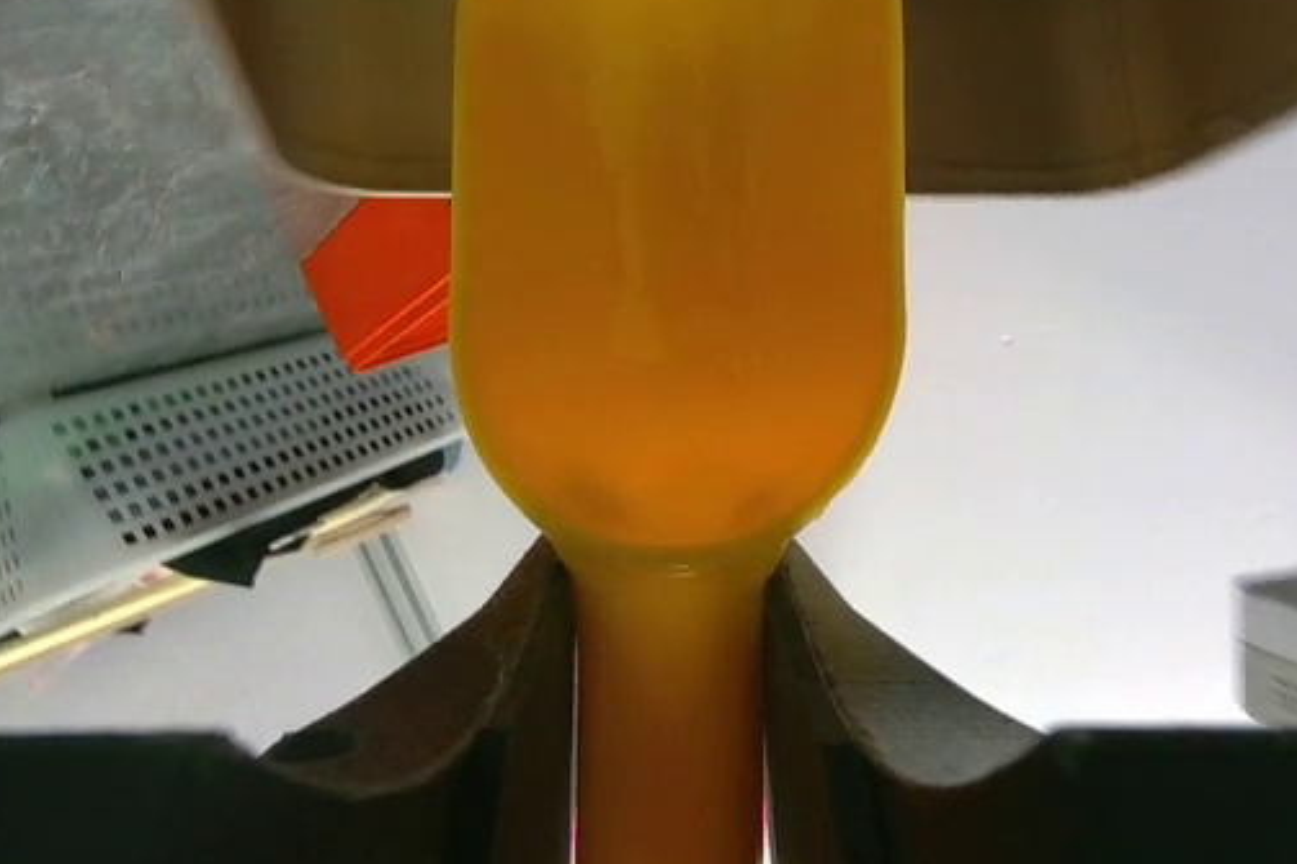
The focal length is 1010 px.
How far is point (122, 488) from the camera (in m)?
0.51
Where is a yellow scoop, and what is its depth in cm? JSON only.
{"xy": [679, 315], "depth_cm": 10.9}
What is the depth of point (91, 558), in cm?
48.4
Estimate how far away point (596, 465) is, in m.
0.11
